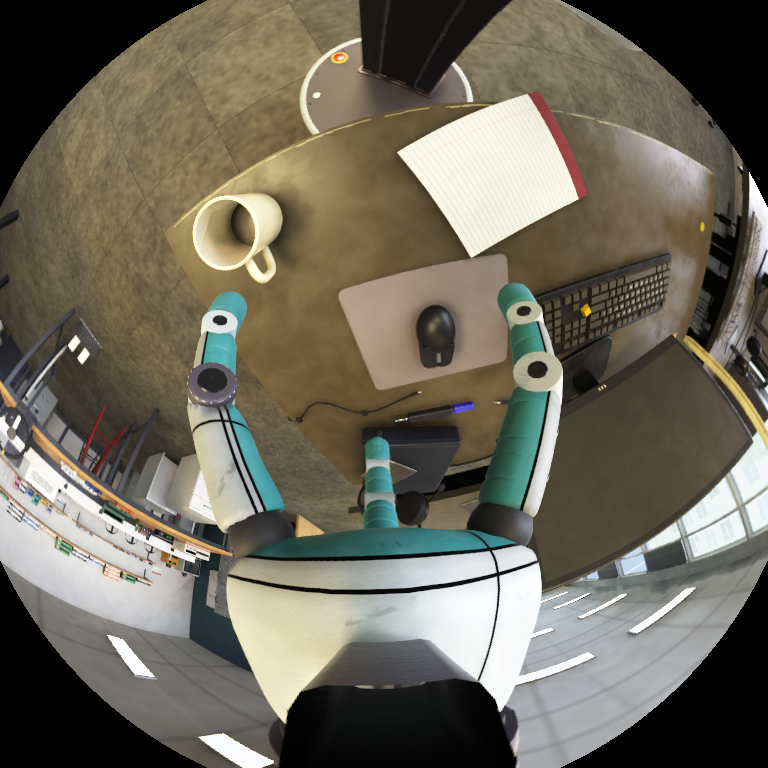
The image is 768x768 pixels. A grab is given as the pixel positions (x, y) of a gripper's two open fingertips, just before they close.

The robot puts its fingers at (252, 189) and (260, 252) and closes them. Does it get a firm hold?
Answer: Yes

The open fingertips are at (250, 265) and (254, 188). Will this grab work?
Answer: Yes

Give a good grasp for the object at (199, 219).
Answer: [[247, 190], [265, 250]]

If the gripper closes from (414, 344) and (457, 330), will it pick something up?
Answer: Yes

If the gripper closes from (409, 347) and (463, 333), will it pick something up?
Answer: Yes

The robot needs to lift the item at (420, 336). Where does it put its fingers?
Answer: [[410, 341], [459, 333]]

